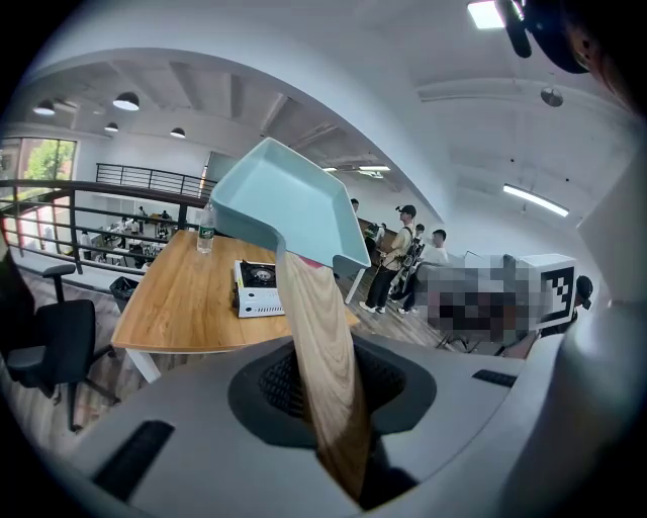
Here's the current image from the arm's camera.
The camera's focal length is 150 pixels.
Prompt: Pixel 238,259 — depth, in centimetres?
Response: 88.7 cm

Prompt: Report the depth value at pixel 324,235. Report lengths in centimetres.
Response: 19.1 cm

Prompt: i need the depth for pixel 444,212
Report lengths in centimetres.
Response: 308.6 cm

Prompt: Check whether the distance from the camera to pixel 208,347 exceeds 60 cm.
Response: nope

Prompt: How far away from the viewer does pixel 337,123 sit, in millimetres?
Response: 1302 mm

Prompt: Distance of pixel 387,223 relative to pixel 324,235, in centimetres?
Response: 513.4 cm

